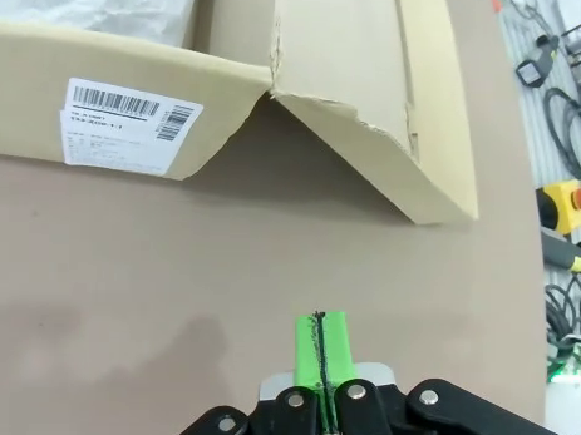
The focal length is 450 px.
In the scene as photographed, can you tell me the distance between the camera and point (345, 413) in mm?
98

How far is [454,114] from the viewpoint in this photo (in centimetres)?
32.4

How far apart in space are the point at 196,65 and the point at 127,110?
3.8 cm

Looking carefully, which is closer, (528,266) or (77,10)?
(77,10)

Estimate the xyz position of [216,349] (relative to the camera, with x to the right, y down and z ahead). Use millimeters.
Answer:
(-39, 71, 234)

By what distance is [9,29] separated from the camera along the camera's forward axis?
0.358ft

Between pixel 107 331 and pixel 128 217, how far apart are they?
0.198 ft

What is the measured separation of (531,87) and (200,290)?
680 mm

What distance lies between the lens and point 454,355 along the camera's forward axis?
31.9cm

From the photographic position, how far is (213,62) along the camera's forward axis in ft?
0.450

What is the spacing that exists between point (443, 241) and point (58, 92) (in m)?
0.284

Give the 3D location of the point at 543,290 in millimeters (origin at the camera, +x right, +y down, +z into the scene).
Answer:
(249, 67, 393)

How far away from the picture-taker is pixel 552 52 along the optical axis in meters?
0.719

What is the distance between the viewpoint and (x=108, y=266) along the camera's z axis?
21.6 centimetres

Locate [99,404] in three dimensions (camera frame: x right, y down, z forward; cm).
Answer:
(-9.4, 9.2, 19.8)

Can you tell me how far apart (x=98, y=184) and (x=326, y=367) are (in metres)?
0.161

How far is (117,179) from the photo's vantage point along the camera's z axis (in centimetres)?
22.7

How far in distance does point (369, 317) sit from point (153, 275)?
0.141m

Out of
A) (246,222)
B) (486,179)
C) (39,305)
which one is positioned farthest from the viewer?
(486,179)

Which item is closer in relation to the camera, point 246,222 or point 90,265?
point 90,265

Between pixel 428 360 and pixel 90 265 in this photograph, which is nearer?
pixel 90 265

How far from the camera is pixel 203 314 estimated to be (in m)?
0.235

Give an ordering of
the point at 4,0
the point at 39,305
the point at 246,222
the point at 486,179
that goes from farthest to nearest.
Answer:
1. the point at 486,179
2. the point at 246,222
3. the point at 39,305
4. the point at 4,0
